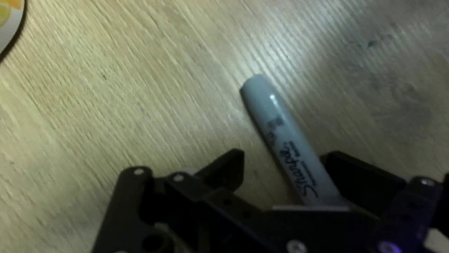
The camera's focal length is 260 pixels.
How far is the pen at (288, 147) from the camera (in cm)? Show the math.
Actual span ≈ 2.0 cm
Edges: (274, 156), (305, 137)
Apparent span = √((305 − 274)² + (156 − 137)²) = 36 px
Depth = focal length × actual span / apparent span = 260 × 2.0 / 36 = 14.4 cm
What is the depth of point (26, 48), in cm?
15.4
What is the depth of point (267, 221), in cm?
7.9
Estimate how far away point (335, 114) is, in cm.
15.2
